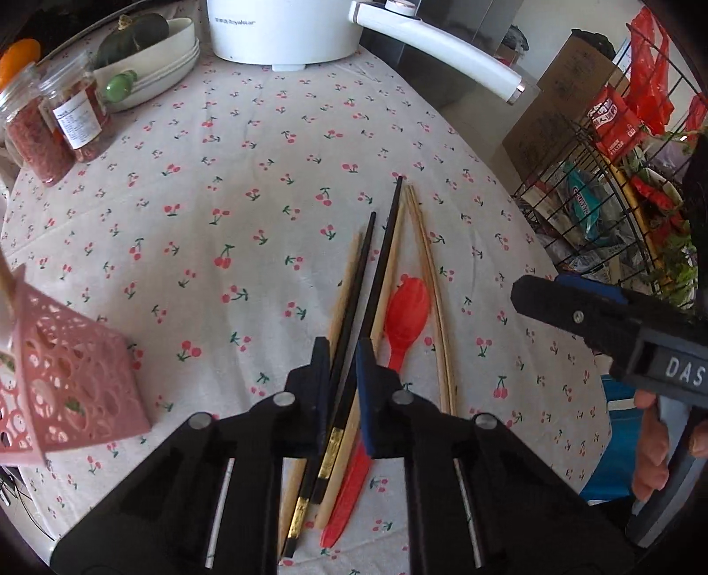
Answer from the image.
Which one is closer up, point (390, 224) or point (371, 105)?
point (390, 224)
From the camera, how far is point (272, 344)?
15.3 cm
In three-dimensional space, how far apart are point (386, 92) and point (225, 129)?
19.6 cm
